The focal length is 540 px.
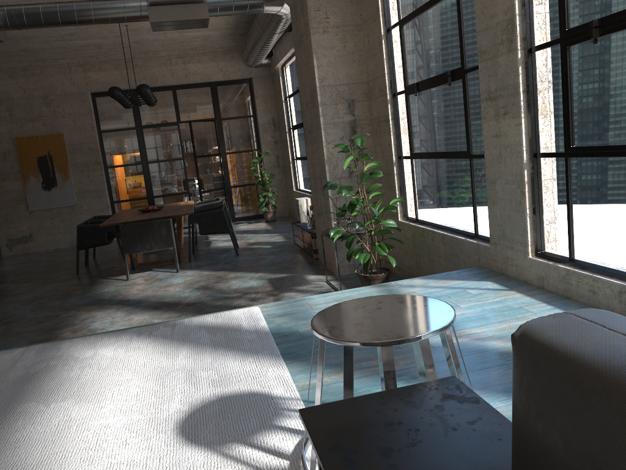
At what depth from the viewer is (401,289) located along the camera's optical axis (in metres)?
3.68

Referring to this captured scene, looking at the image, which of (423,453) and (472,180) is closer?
(423,453)

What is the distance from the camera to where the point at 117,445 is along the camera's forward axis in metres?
2.03

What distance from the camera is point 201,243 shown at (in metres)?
9.81

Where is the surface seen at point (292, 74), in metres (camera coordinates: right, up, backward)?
(-0.38, 2.99, -10.14)

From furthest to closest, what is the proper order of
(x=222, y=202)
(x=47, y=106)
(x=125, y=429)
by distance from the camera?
(x=47, y=106)
(x=222, y=202)
(x=125, y=429)

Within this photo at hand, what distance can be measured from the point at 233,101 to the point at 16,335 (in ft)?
25.8

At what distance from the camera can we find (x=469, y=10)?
384cm

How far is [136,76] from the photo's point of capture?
37.1 feet

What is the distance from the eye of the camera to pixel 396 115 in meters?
5.44

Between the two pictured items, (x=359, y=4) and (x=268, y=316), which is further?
(x=359, y=4)

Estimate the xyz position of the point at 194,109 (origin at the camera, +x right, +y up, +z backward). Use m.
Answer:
(-2.59, 2.74, -11.88)

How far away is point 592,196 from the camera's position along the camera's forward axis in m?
2.92

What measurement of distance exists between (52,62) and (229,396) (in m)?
10.7

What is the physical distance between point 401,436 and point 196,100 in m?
11.5

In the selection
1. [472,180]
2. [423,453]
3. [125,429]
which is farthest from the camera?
[472,180]

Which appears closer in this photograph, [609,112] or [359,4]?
[609,112]

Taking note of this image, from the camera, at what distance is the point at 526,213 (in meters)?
3.42

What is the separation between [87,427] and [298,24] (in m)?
5.19

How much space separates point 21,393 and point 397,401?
6.96 feet

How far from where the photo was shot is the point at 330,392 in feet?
7.47

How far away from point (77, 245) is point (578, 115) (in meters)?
7.22

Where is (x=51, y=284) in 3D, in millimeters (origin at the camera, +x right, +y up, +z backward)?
(-3706, -696, -7670)
